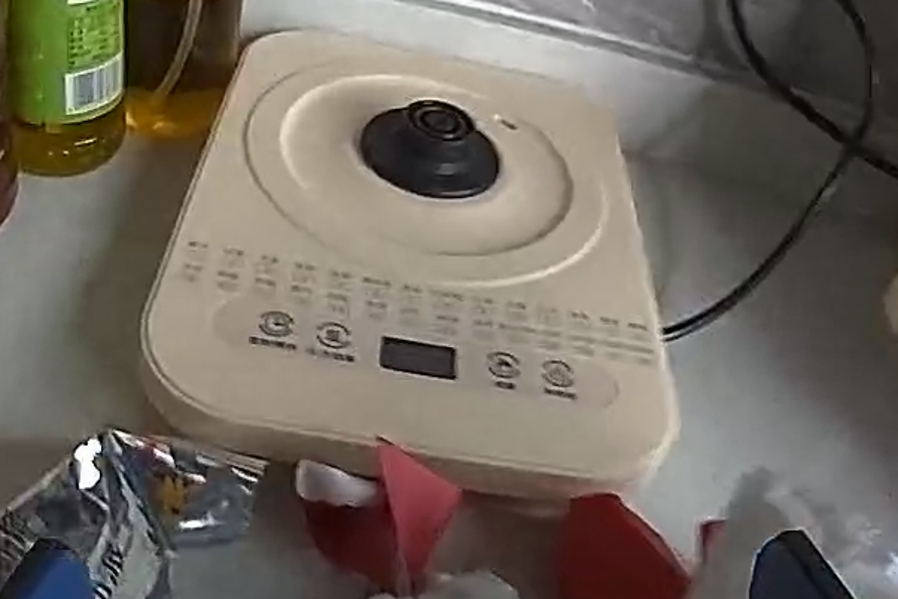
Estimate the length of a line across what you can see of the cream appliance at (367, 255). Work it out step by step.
True span ≈ 17.0 cm
Edge pixels: (177, 223), (656, 305)
Span in the image = √((656 − 177)² + (305 − 223)²) = 486 px
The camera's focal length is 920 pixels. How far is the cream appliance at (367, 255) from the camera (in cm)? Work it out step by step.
Distance from the camera = focal length × true span ÷ span in the image = 920 × 17.0 ÷ 486 = 32.2 cm
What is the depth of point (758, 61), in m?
0.413
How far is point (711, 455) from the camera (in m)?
0.314
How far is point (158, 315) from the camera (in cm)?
27.0
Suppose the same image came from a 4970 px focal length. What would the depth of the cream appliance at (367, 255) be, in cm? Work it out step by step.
Distance from the camera = focal length × true span ÷ span in the image = 4970 × 17.0 ÷ 486 = 173.8 cm
